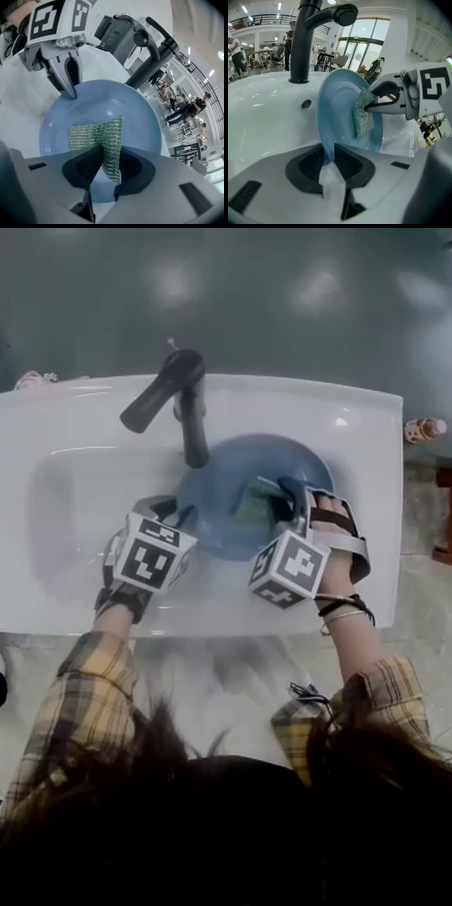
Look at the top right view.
Along the viewing direction, how far away is point 286,61, in m? Number only.
1.26
Depth-wise, point 383,104 or point 368,74: which comes first?
point 383,104
Where along the depth axis is point 362,63, counting from the camera, in m? Number only.
3.39
how far point 346,54 from point 357,62
Use m. Number only.
1.07
does point 351,54 sit further than 2 m away from the lens
Return a boolean.
true
9 m: is point 357,62 farther than that from the camera? Return a boolean.
false
If I'm looking through this camera, how far away is point 346,54, in m? Number only.
3.71
